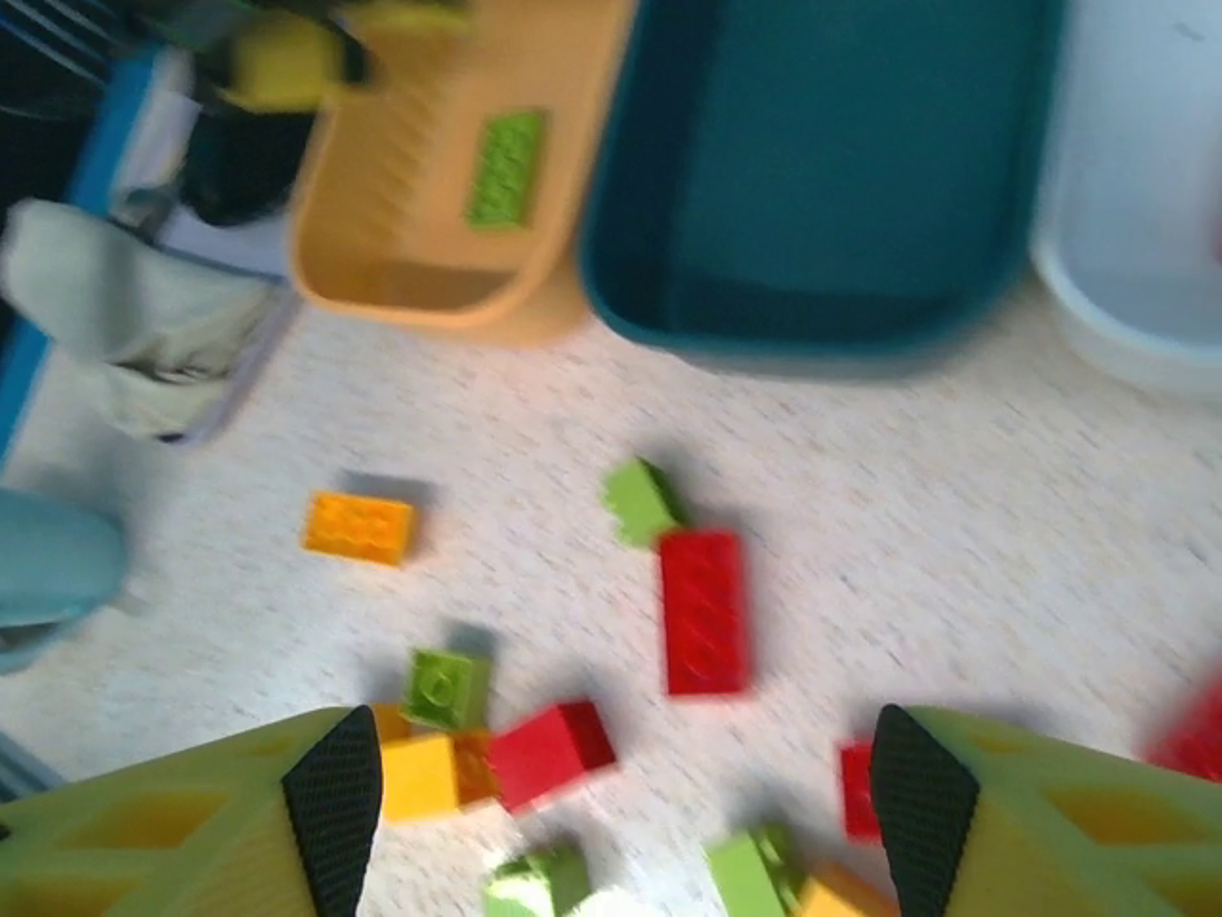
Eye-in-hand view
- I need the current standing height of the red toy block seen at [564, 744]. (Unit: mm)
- 32 millimeters
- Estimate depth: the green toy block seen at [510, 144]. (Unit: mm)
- 396 millimeters
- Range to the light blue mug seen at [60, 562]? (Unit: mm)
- 430 millimeters
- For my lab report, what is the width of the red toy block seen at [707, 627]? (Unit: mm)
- 33 millimeters
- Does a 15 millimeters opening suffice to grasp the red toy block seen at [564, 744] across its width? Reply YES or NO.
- NO
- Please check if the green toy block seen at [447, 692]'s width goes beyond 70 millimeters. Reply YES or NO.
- NO
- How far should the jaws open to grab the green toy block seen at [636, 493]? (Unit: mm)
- 25 millimeters
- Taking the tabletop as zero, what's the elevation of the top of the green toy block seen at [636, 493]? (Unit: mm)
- 31 millimeters
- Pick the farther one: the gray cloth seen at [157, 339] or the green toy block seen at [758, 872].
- the gray cloth
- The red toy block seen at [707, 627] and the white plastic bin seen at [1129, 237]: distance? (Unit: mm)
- 215 millimeters
